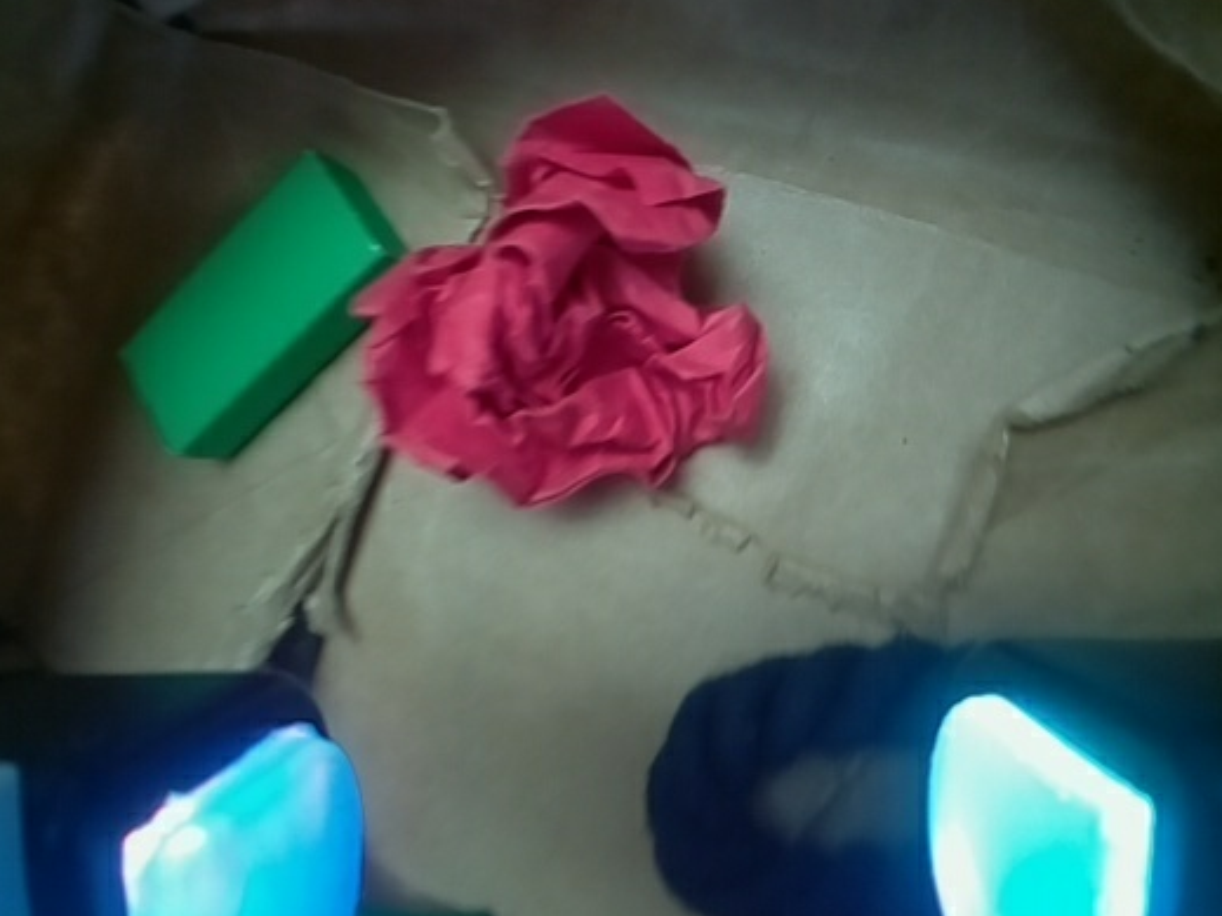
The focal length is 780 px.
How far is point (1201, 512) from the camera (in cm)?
12.0
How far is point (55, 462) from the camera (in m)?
0.181
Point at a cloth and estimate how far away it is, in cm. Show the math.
Pixel: (545, 363)
Endpoints: (508, 158), (597, 475)
Span in the image = √((597 − 508)² + (475 − 158)²) = 329 px
Actual span ≈ 5.1 cm
Depth = focal length × actual span / span in the image = 780 × 5.1 / 329 = 12.1 cm
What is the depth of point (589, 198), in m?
0.098
